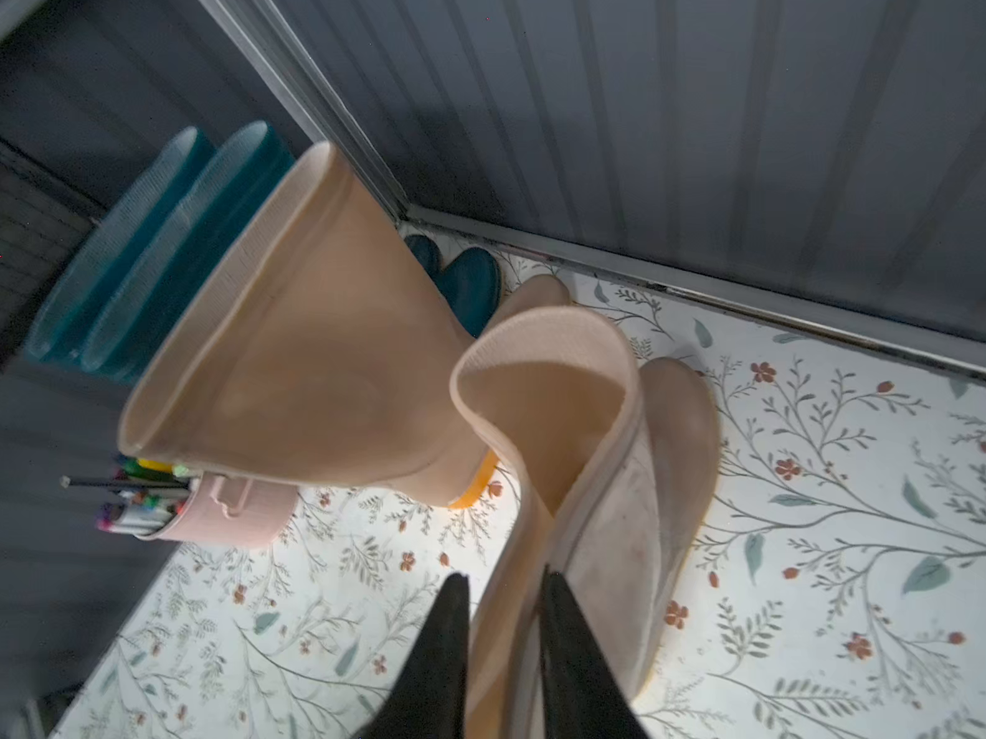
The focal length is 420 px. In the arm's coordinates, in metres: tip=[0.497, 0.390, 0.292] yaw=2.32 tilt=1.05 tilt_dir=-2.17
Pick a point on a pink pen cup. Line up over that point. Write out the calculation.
Pink pen cup: at (238, 512)
Spot straight below the gripper: (510, 597)
Gap right in the picture ~ -0.358 m
Gap up in the picture ~ 0.084 m
Picture right, in the arm's axes = (cos(yaw), sin(yaw)) = (cos(2.32), sin(2.32)) = (-0.681, 0.732)
Picture up, in the arm's axes = (-sin(yaw), cos(yaw)) = (-0.732, -0.681)
Move = gap right * picture right + gap up * picture up = -0.358 * (-0.681, 0.732) + 0.084 * (-0.732, -0.681) = (0.182, -0.319) m
Target = tip + move = (0.497, 0.390) + (0.182, -0.319) = (0.679, 0.071) m
Distance to move = sqrt(0.182**2 + (-0.319)**2) = 0.367 m
Lined up before moving (within 0.02 m)? 0.367 >= 0.02, so no
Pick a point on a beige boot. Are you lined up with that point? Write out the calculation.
Beige boot: at (292, 385)
Spot straight below the gripper: (510, 597)
Gap right in the picture ~ -0.144 m
Gap up in the picture ~ 0.099 m
Picture right, in the arm's axes = (cos(yaw), sin(yaw)) = (cos(2.32), sin(2.32)) = (-0.681, 0.732)
Picture up, in the arm's axes = (-sin(yaw), cos(yaw)) = (-0.732, -0.681)
Move = gap right * picture right + gap up * picture up = -0.144 * (-0.681, 0.732) + 0.099 * (-0.732, -0.681) = (0.026, -0.173) m
Target = tip + move = (0.497, 0.390) + (0.026, -0.173) = (0.523, 0.217) m
Distance to move = sqrt(0.026**2 + (-0.173)**2) = 0.175 m
Lined up (within 0.02 m)? 0.175 >= 0.02, so no
